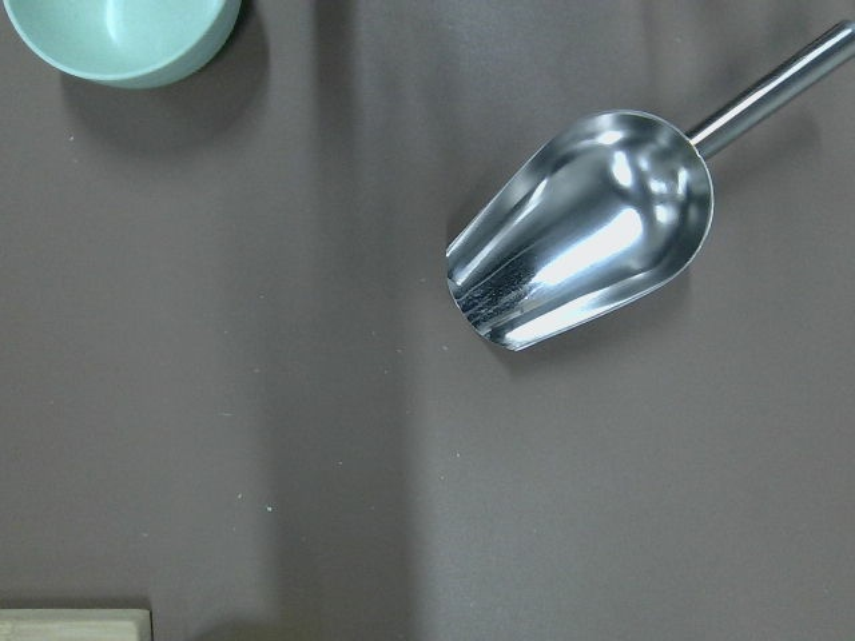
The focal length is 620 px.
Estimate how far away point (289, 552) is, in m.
0.37
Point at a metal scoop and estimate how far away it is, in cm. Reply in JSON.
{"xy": [604, 217], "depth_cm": 34.0}
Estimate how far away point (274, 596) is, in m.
0.36
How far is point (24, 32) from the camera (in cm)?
33.2
